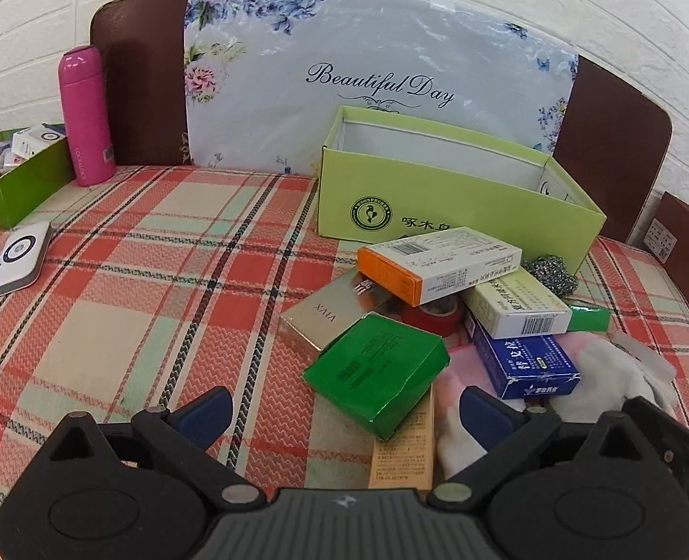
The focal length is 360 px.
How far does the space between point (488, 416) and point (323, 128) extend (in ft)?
1.313

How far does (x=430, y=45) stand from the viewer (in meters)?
0.344

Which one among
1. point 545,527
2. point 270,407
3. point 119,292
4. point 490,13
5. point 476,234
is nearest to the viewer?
point 545,527

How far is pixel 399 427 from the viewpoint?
0.583ft

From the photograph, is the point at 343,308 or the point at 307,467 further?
the point at 343,308

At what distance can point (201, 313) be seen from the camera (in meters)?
0.250

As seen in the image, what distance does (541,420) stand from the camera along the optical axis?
8.0 centimetres

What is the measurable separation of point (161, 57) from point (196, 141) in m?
0.132

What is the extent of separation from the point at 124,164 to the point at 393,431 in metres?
0.523

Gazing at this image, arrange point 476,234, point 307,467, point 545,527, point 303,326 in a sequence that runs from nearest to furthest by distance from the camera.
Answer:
point 545,527 → point 307,467 → point 303,326 → point 476,234

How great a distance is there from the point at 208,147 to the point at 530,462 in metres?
0.488

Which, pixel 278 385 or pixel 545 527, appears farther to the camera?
pixel 278 385

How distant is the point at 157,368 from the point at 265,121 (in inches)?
12.99

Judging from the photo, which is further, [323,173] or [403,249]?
[323,173]

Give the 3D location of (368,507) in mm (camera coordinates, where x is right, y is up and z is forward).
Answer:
(4, -41, 56)

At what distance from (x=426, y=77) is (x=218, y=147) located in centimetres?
27.9

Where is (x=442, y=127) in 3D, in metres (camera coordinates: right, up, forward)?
(0.119, 0.187, 0.400)

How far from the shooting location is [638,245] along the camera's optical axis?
485 mm

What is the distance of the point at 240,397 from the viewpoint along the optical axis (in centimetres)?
20.5

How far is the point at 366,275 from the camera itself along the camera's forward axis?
0.260 m

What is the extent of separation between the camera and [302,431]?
19.4 cm

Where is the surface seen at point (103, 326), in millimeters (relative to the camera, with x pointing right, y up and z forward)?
(-181, -32, 224)

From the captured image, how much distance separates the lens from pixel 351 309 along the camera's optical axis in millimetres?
245
